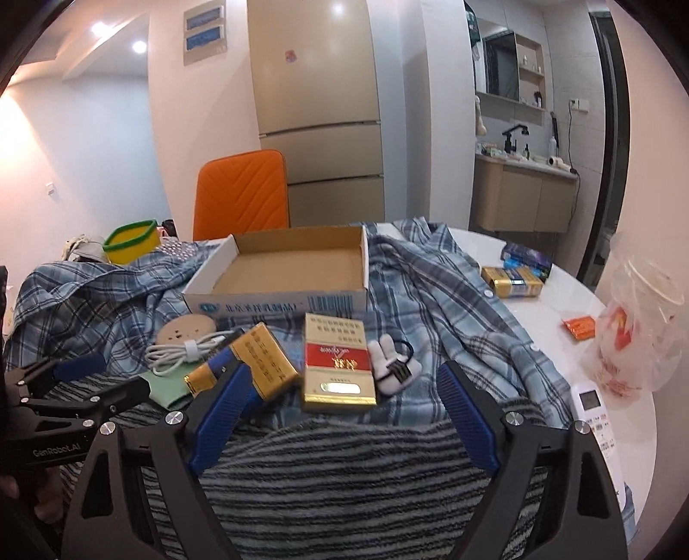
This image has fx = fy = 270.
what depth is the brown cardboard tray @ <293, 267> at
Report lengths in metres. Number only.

0.412

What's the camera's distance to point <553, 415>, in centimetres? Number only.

16.3

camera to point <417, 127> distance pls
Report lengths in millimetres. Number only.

1183

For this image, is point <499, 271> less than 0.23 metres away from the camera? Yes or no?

No

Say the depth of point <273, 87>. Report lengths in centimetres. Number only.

83.2

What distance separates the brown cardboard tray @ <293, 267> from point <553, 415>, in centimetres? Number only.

39.7

